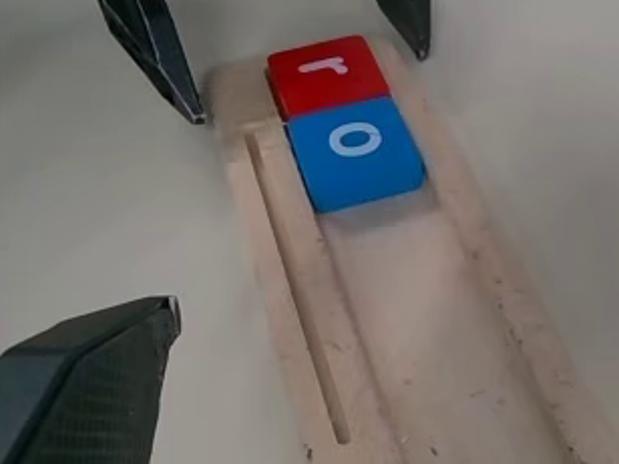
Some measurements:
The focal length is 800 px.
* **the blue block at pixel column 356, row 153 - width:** 3 cm
